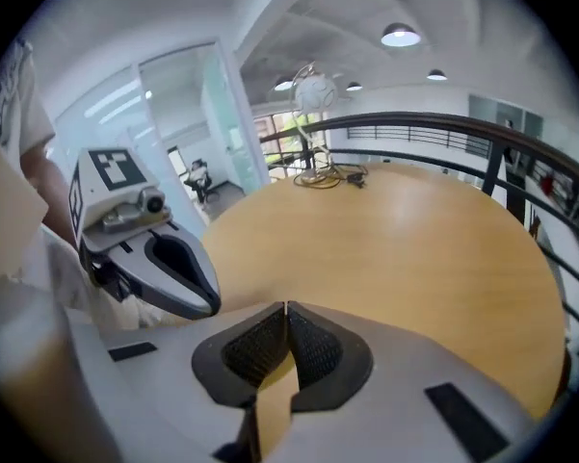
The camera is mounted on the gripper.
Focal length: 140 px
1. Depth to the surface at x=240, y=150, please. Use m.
1.798 m
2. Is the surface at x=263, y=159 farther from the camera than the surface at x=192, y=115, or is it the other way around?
the surface at x=192, y=115
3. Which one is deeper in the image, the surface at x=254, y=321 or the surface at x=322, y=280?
the surface at x=322, y=280
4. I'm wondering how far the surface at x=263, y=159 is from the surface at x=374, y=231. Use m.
1.780 m
